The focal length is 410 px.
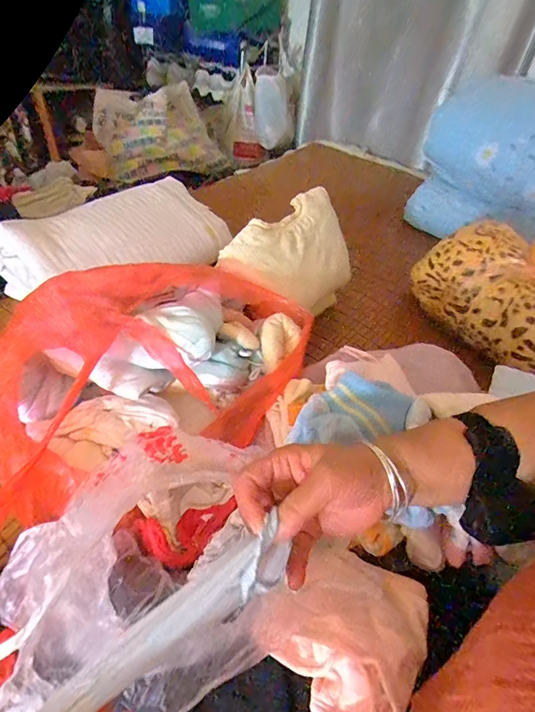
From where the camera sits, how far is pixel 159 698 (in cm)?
27.6

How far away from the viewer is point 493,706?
20.8cm

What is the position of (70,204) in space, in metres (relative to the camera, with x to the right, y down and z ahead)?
(-0.498, -0.384, 1.028)

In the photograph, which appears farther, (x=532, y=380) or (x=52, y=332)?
(x=532, y=380)

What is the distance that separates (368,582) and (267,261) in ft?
1.554

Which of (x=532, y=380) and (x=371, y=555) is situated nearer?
(x=371, y=555)

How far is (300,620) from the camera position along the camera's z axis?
12.67 inches

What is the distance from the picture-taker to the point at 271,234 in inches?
26.34

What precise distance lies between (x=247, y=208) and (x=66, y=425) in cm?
139.6

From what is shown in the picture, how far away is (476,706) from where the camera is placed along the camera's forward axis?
22.2 centimetres

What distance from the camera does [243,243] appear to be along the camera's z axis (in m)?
0.640

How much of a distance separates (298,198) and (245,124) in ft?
4.617

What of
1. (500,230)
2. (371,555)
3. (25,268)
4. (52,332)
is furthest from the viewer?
(500,230)

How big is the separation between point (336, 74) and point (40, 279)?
1.728 metres

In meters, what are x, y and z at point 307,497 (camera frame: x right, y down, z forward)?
(0.028, 0.099, 0.285)

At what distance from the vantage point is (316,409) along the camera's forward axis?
39.4 centimetres

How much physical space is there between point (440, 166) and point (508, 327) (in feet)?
2.021

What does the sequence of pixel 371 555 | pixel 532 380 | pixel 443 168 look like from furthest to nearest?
pixel 443 168 → pixel 532 380 → pixel 371 555

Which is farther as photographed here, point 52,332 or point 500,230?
point 500,230

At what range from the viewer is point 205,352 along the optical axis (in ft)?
1.640

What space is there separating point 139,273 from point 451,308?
1.926ft

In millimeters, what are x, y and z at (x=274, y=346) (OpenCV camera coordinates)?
(10, -14, 559)

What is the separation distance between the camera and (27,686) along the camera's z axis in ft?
0.785
